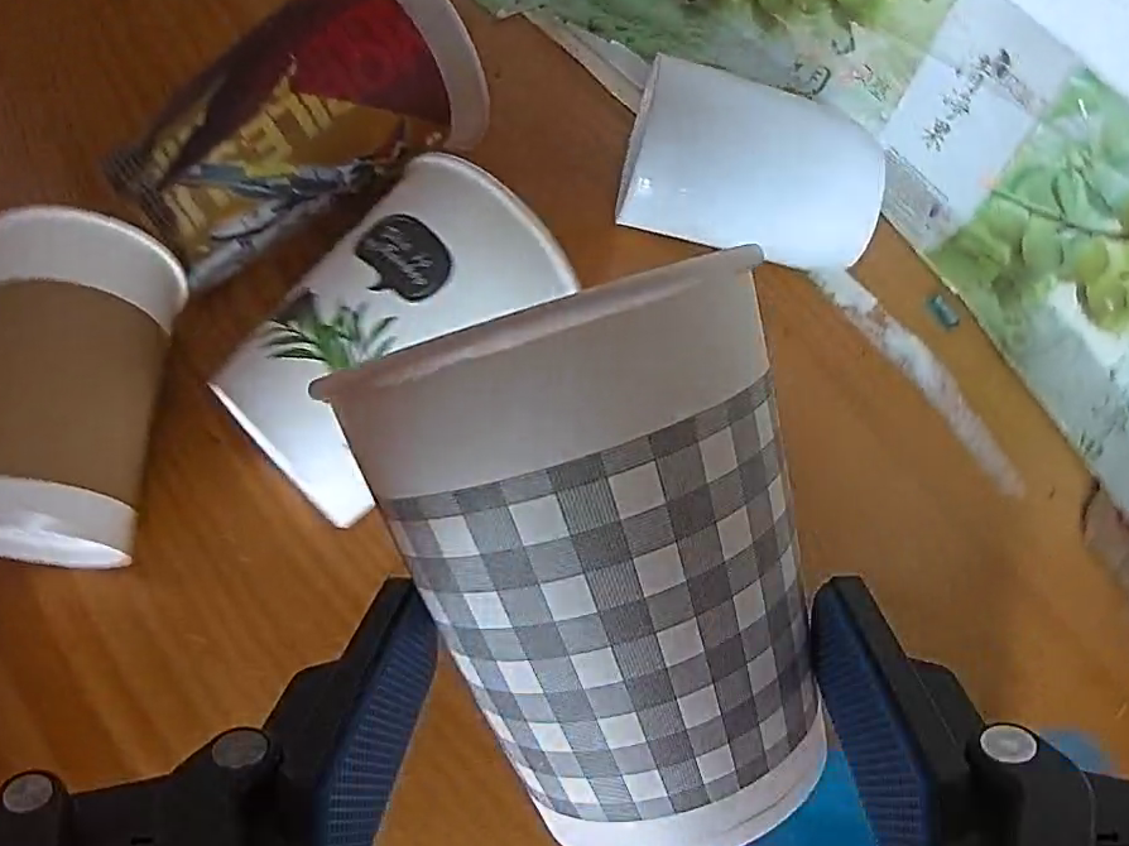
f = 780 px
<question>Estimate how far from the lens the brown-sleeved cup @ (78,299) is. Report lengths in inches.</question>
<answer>Estimated at 6.3 in.</answer>
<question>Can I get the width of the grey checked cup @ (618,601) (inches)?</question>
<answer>1.9 in wide.</answer>
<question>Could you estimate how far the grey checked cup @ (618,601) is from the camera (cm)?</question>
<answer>About 8.9 cm from the camera.</answer>
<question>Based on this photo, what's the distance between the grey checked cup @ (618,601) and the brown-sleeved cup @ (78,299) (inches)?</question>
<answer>~6.3 in</answer>
